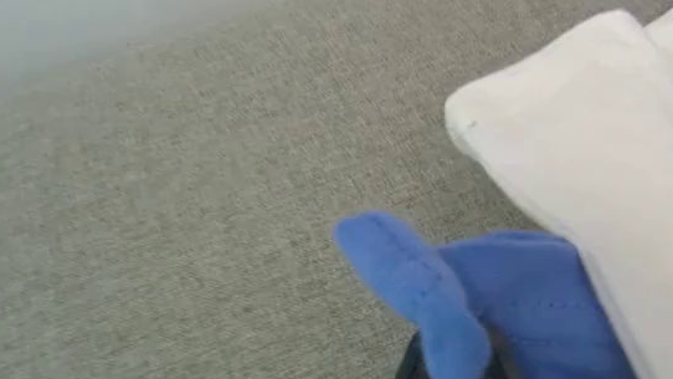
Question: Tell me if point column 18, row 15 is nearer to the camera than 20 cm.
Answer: No.

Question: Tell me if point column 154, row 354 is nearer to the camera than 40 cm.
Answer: Yes.

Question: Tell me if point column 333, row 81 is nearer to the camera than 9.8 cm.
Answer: No.

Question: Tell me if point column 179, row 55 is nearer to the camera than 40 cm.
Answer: Yes.

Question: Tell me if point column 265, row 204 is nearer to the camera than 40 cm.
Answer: Yes.

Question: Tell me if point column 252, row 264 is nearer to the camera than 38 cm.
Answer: Yes.

